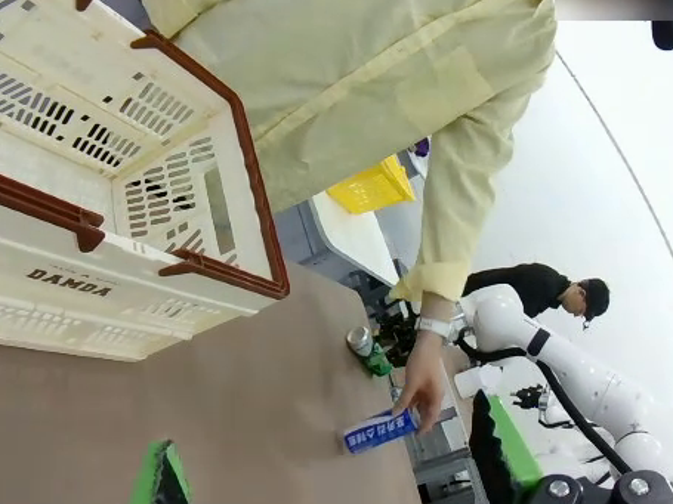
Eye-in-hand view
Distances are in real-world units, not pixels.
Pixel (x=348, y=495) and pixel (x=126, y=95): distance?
~71.1 cm
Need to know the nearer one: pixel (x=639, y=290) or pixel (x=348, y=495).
Pixel (x=348, y=495)
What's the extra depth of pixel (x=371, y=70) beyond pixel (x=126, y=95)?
~25.5 cm
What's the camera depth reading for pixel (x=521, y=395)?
~249.3 cm
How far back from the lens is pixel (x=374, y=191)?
~162.2 cm
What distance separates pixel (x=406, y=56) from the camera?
~76.7 cm
